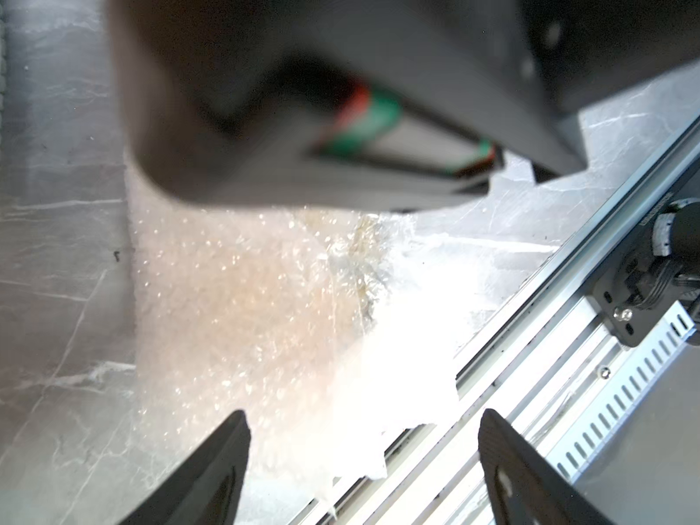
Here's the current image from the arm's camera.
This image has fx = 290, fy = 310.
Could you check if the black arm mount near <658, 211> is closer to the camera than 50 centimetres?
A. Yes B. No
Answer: A
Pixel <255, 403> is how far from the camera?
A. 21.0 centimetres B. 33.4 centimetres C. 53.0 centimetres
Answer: A
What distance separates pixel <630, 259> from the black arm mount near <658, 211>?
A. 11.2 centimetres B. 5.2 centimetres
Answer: B
